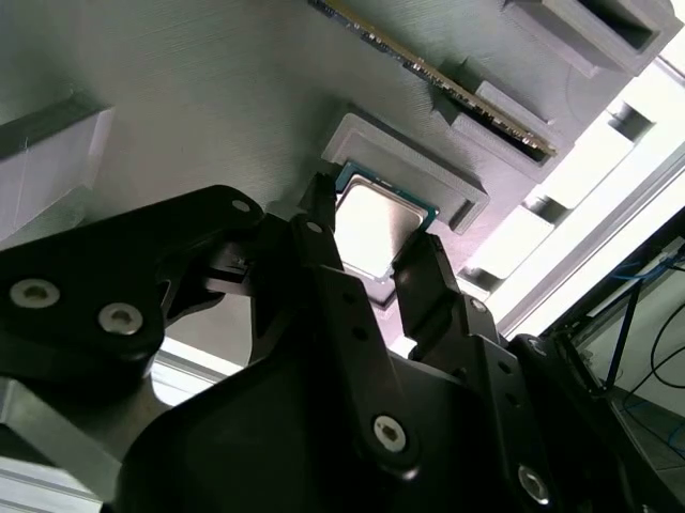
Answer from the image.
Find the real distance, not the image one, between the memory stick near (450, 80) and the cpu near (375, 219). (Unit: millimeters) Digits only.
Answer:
52
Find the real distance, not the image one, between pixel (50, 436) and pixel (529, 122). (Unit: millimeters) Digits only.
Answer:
132
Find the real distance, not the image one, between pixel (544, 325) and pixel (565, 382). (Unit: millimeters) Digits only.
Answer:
106
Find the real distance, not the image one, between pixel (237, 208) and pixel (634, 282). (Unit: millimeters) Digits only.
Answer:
1066
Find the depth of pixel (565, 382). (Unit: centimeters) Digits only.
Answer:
10.2
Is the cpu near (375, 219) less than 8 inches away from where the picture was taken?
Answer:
Yes
